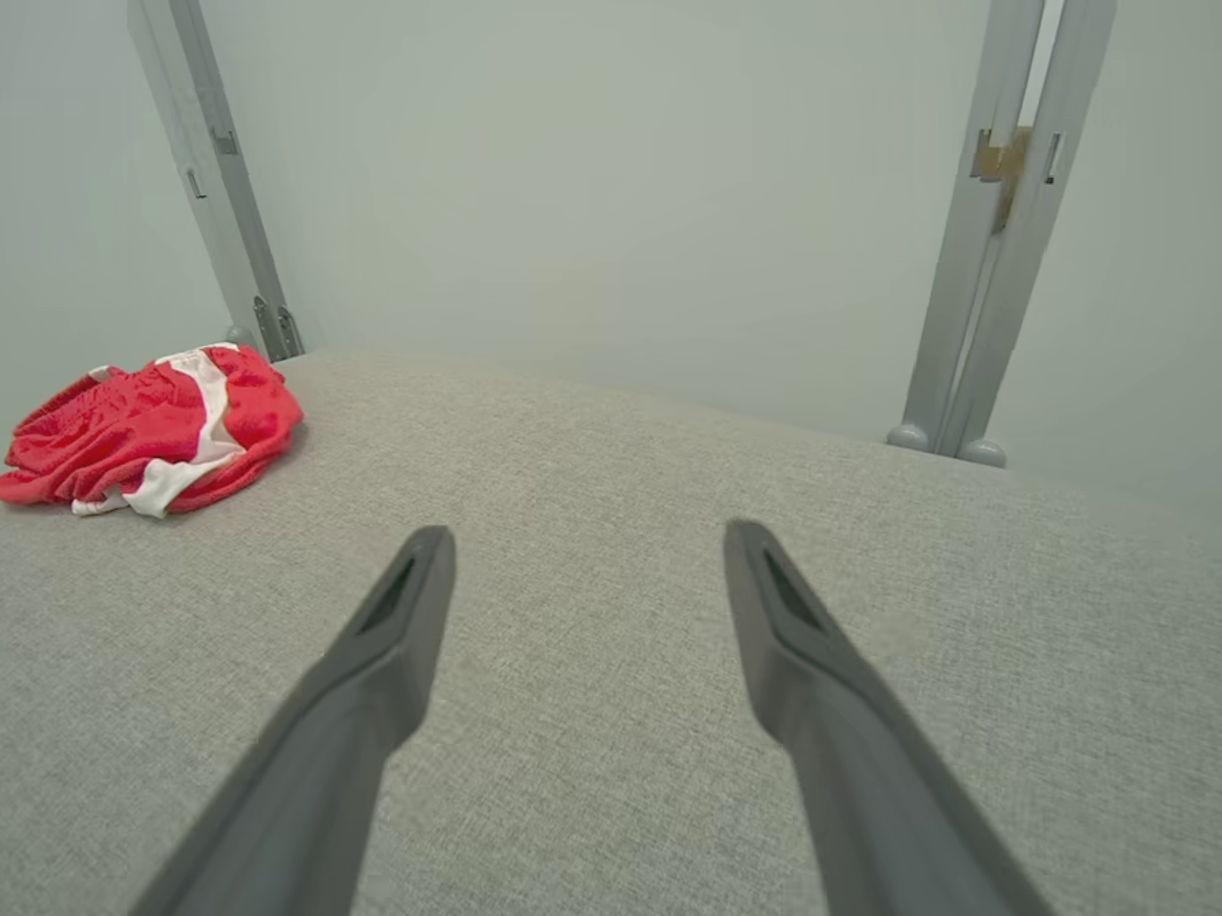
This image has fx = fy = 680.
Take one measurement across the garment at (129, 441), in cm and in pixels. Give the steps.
Physical size ≈ 18.6 cm
Opposite edges: (8, 466), (299, 408)
Apparent size = sqrt((299 - 8)^2 + (466 - 408)^2) = 297 px
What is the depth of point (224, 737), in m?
0.251
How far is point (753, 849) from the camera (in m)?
0.199
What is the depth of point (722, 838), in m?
0.202
